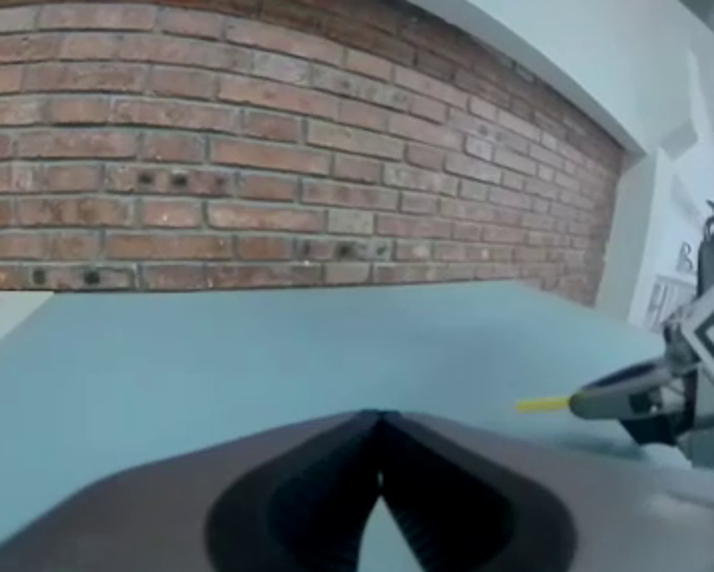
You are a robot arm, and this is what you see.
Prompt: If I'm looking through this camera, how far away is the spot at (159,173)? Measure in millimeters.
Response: 456 mm.

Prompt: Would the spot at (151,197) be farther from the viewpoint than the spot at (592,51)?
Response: No.

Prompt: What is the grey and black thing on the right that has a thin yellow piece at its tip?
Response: Another robot arm

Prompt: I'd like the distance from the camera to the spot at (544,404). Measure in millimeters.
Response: 270 mm.

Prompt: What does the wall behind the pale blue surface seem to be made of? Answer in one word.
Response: Brick

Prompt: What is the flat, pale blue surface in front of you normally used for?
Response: It looks like a tabletop, which is normally used for putting things on.

